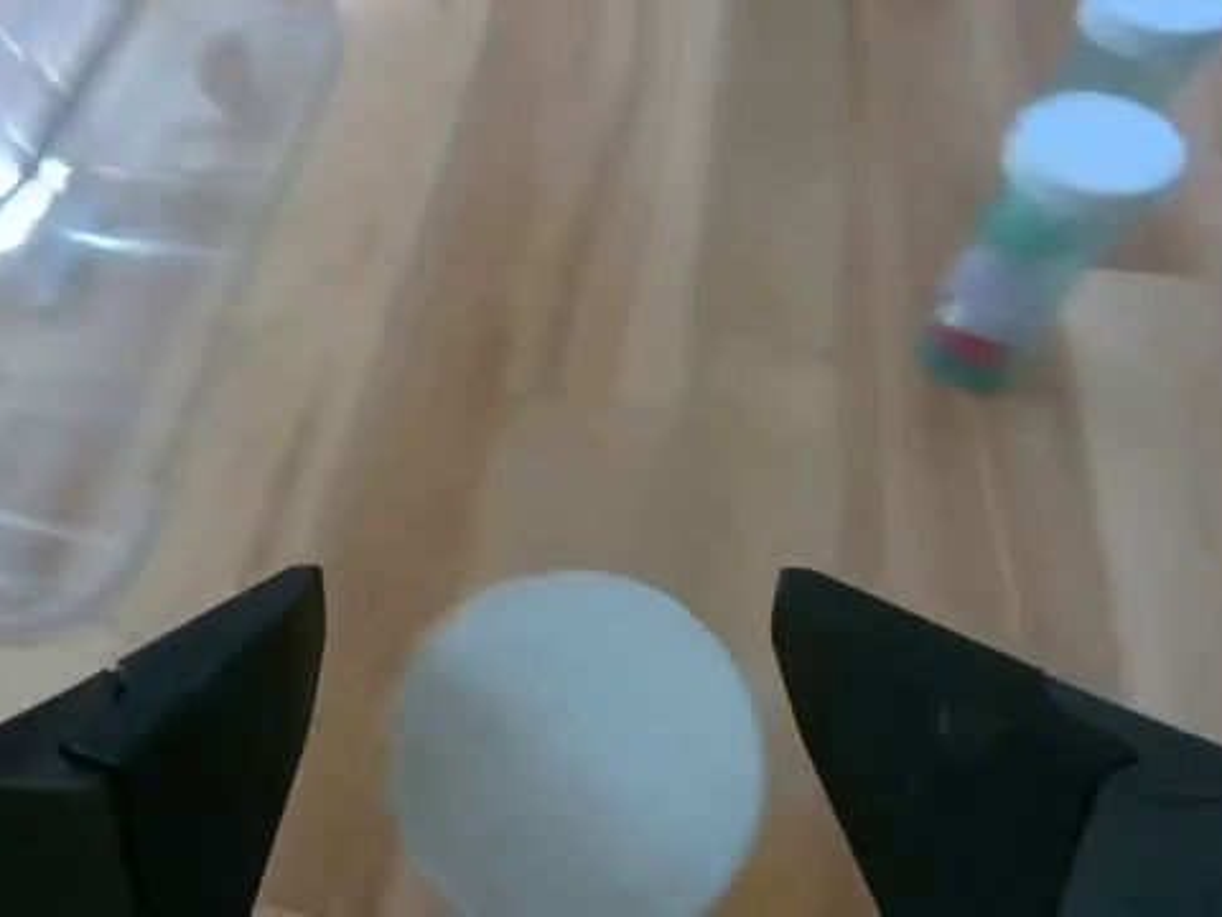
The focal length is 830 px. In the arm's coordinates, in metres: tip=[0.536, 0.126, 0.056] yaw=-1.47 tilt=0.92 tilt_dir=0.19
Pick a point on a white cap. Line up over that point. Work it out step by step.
White cap: pixel (1093, 154)
Spot straight below the gripper: (582, 735)
Gap right in the picture ≈ 0.098 m
Gap up in the picture ≈ 0.083 m
Picture right, in the arm's axes = (cos(yaw), sin(yaw)) = (cos(-1.47), sin(-1.47)) = (0.101, -0.995)
Picture up, in the arm's axes = (-sin(yaw), cos(yaw)) = (0.995, 0.101)
Move = gap right · picture right + gap up · picture up = 0.098 · (0.101, -0.995) + 0.083 · (0.995, 0.101) = (0.092, -0.089) m
New position = tip + move = (0.536, 0.126) + (0.092, -0.089) = (0.628, 0.037) m
Length of the move = √(0.092² + (-0.089)²) = 0.128 m
Lined up already (within 0.02 m)? 0.128 ≥ 0.02, so no
